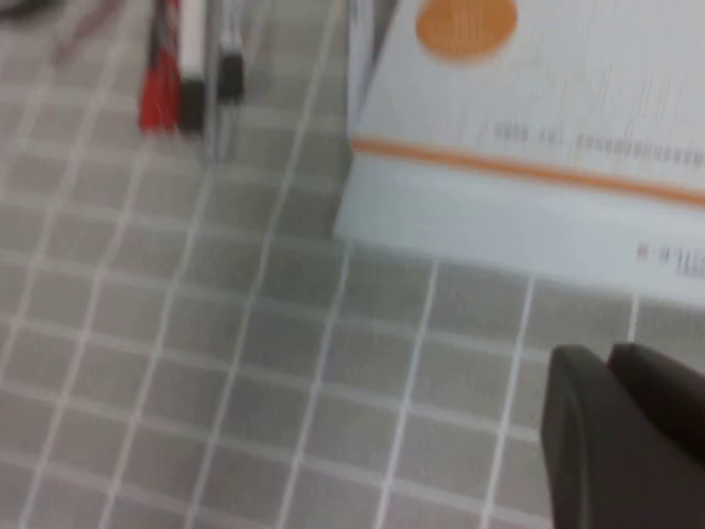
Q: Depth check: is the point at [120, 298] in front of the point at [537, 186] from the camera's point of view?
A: No
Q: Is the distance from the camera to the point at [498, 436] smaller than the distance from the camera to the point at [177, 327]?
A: Yes
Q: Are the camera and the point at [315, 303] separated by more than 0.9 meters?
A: No
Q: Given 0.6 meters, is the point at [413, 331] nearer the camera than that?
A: Yes
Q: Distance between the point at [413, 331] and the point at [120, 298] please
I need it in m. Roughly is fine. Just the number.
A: 0.18
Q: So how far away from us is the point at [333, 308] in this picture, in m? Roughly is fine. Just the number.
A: 0.36
